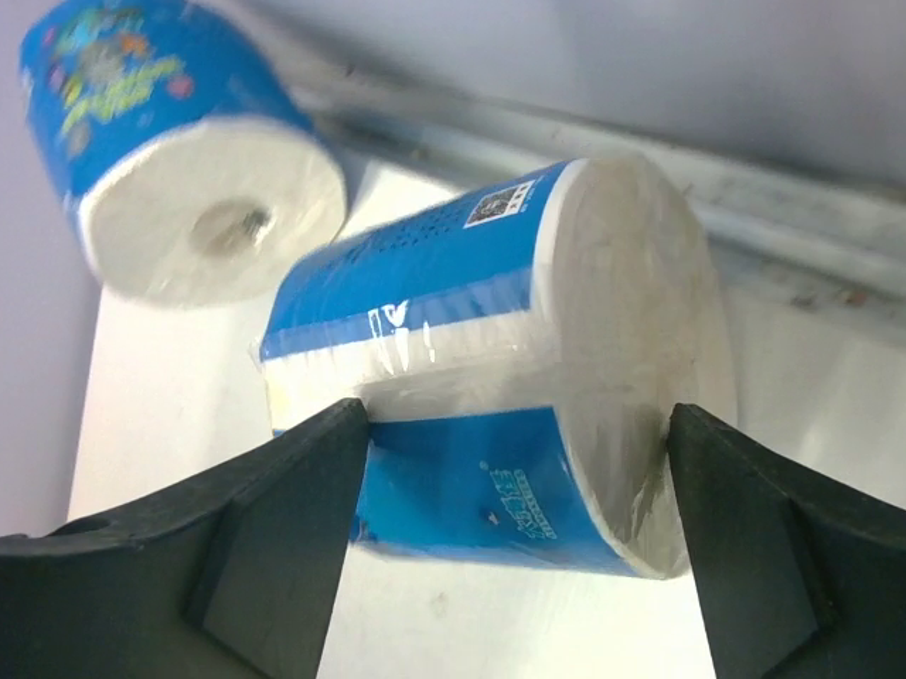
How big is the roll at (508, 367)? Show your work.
Physical size ~ 13.4 cm
Edge pixels: (262, 367), (731, 367)
Size in pixels = 731 - 262 = 469 px
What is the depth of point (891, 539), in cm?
6.7
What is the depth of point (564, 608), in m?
0.245
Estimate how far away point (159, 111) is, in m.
0.230
